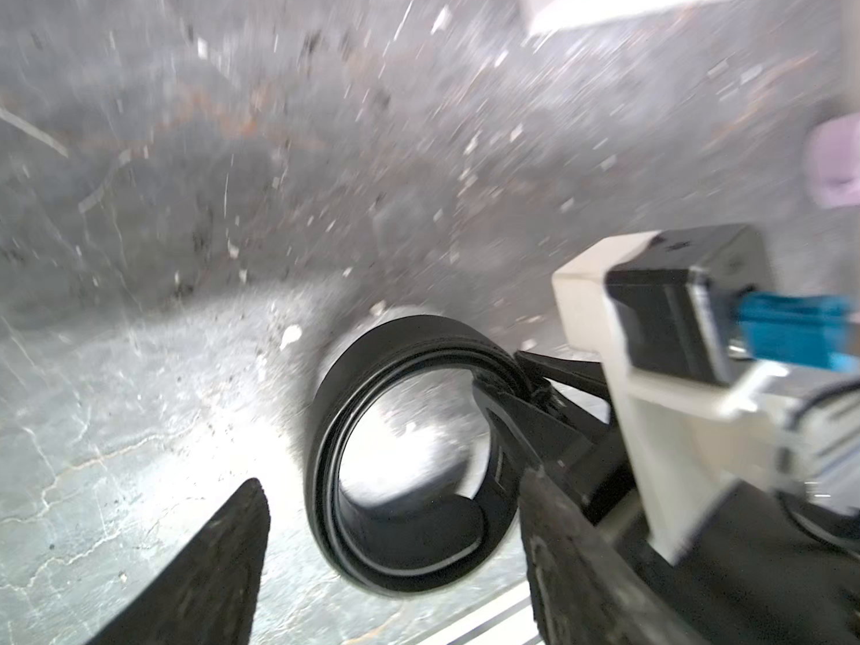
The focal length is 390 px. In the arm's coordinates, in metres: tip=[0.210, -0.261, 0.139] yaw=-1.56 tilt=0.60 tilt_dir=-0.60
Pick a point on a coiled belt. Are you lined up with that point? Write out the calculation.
Coiled belt: pixel (321, 454)
Spot straight below the gripper: (330, 419)
Offset right in the picture: about -0.003 m
Offset up in the picture: about -0.014 m
Picture right, in the arm's axes = (cos(yaw), sin(yaw)) = (cos(-1.56), sin(-1.56)) = (0.011, -1.000)
Picture up, in the arm's axes = (-sin(yaw), cos(yaw)) = (1.000, 0.011)
Move = offset right * picture right + offset up * picture up = -0.003 * (0.011, -1.000) + (-0.014) * (1.000, 0.011) = (-0.014, 0.003) m
Goal = tip + move = (0.210, -0.261) + (-0.014, 0.003) = (0.196, -0.258) m
Length of the move = sqrt((-0.014)^2 + 0.003^2) = 0.014 m
Lined up (within 0.02 m)? 0.014 < 0.02, so yes
